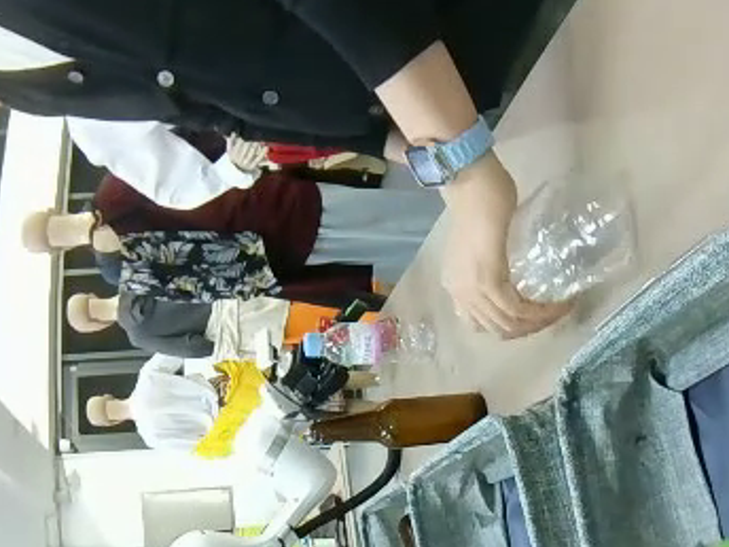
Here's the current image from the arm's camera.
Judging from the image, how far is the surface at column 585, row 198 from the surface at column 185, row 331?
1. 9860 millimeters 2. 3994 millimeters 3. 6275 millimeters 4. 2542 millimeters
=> 4.
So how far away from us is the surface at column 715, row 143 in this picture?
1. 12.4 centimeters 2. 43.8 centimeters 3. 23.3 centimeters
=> 2.
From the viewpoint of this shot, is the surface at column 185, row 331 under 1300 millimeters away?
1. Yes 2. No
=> 2.
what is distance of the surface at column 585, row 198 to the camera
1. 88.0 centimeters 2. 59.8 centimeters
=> 2.
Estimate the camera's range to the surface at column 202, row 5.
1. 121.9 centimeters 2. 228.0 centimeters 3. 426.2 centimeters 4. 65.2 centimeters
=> 4.
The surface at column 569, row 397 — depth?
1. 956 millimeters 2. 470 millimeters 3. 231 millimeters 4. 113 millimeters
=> 2.
